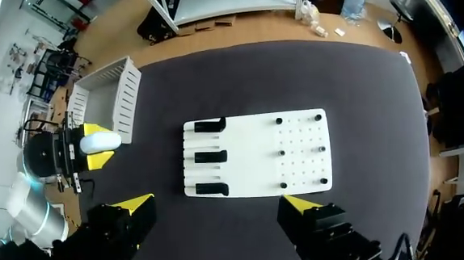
[request] Can the hand, opened 7.6 cm, get around the white board?
[reply] no
[request] Estimate the distance from the camera to the white board.
[reply] 31 cm
